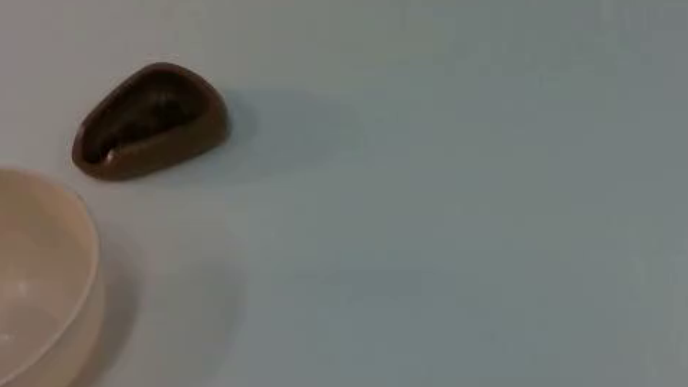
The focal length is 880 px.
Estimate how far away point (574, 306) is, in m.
0.463
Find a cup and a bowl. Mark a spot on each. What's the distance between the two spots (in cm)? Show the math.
Cup: at (175, 148), depth ≈ 53.1 cm
Bowl: at (52, 303), depth ≈ 47.6 cm
Offset in the image plane ≈ 10.1 cm
Depth offset = 53.1 - 47.6 = 5.5 cm
Distance = √(offset in the image plane² + depth offset²) = √(10.1² + 5.5²) = 11.5 cm
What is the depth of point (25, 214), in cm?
46.4
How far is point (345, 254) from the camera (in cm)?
49.2
